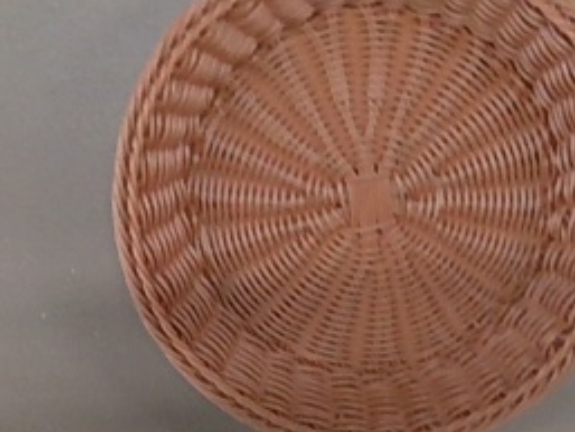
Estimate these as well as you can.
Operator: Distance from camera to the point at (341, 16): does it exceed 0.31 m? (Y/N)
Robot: Y
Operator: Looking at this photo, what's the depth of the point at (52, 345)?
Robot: 0.559 m
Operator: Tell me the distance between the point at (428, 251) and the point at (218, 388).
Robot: 0.152 m
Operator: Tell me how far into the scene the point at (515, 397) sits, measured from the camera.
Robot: 0.501 m
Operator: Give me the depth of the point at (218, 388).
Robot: 0.502 m
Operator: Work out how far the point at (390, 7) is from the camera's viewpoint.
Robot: 0.510 m
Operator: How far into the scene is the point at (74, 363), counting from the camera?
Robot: 0.560 m
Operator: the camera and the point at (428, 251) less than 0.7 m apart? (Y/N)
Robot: Y
